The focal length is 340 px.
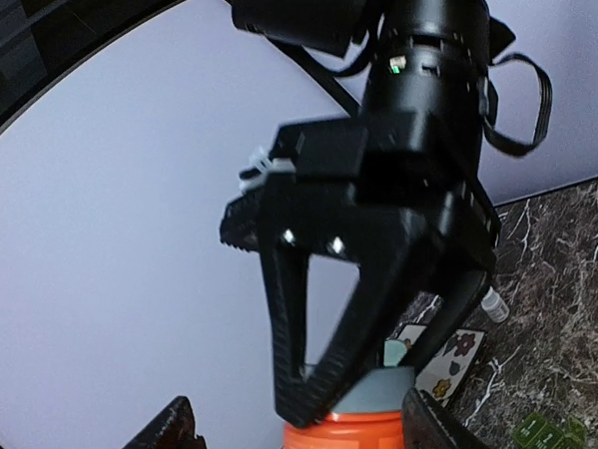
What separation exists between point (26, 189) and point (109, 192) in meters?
0.197

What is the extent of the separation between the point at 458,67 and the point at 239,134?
27.62 inches

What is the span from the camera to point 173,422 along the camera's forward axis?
0.241ft

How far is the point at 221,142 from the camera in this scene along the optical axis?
2.470ft

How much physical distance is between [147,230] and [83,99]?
0.352 m

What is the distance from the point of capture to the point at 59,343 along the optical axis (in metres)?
0.544

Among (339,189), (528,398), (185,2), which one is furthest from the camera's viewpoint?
(185,2)

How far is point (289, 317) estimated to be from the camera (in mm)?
114

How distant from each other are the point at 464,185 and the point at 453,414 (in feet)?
1.456

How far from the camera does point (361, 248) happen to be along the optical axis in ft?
0.310

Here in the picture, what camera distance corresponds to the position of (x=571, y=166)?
0.555m

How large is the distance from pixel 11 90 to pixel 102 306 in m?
2.640

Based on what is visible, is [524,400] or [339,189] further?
[524,400]

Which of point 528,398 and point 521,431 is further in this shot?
point 528,398

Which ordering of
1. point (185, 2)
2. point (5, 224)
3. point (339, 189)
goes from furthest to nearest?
point (185, 2), point (5, 224), point (339, 189)

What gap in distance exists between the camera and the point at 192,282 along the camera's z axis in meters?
0.673

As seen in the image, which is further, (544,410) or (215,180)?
(215,180)

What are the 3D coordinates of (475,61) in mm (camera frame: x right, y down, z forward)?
(76, -70, 122)

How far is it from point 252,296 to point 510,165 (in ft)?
2.137

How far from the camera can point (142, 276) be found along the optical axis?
638mm

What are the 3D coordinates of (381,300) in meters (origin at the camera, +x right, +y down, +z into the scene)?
(0.023, 0.021, 0.091)

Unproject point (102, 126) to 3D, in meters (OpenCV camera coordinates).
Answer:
(-0.434, -0.220, 0.653)

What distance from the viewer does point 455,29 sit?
0.390 ft
